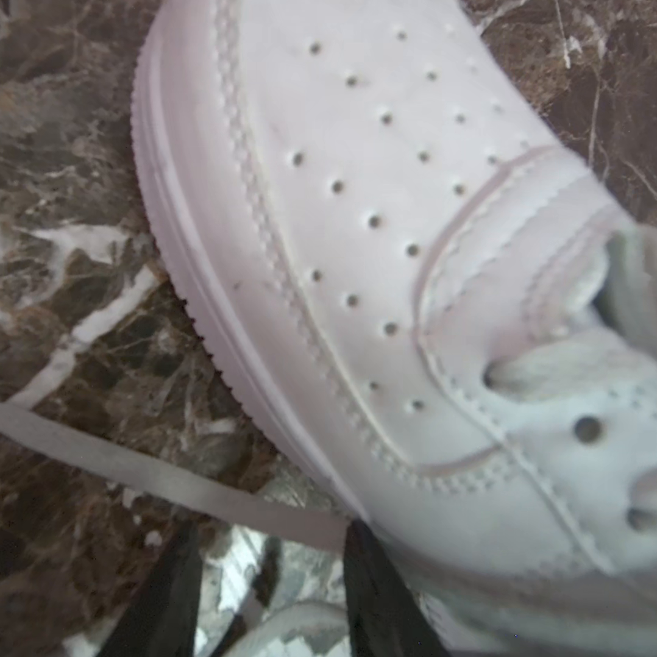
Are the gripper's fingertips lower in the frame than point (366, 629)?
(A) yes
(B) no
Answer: (B)
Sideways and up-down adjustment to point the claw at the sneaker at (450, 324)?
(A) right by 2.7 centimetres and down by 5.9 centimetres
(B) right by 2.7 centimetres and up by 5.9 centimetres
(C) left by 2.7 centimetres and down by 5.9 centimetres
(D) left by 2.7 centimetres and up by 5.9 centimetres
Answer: (B)
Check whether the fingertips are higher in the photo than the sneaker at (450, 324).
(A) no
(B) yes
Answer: (A)
